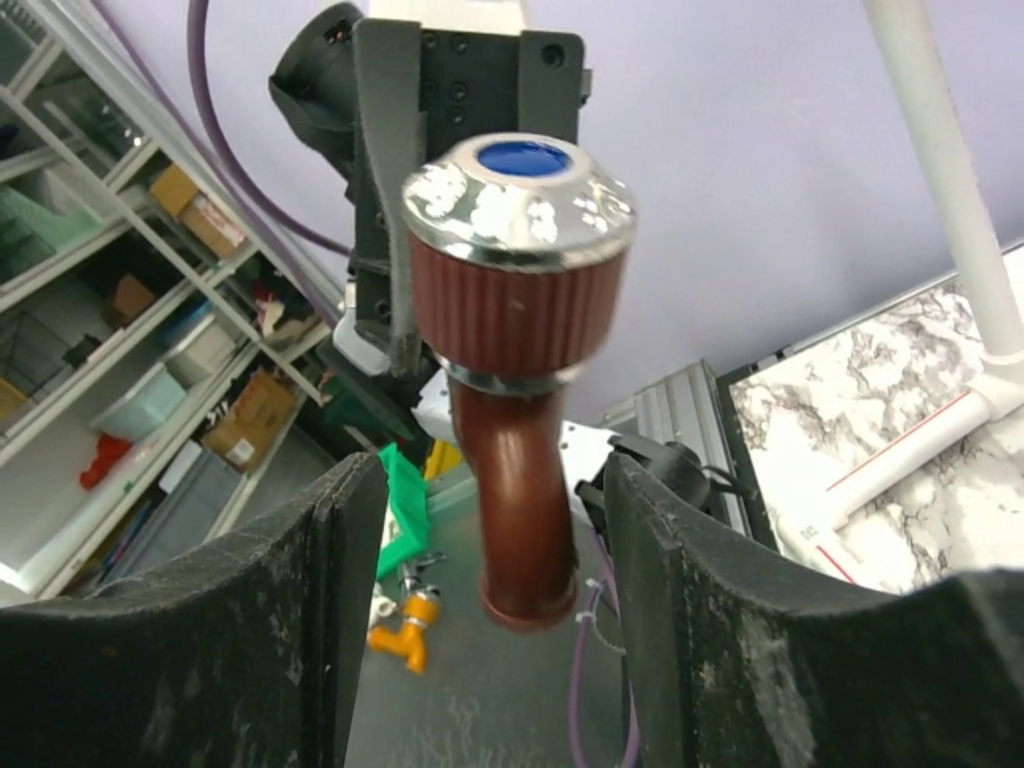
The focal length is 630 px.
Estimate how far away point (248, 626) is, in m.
0.07
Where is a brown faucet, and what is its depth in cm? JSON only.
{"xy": [517, 255], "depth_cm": 8.8}
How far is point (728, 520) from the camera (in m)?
0.54
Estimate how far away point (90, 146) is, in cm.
251.9
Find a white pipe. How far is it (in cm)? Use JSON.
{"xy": [908, 36], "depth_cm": 32.6}
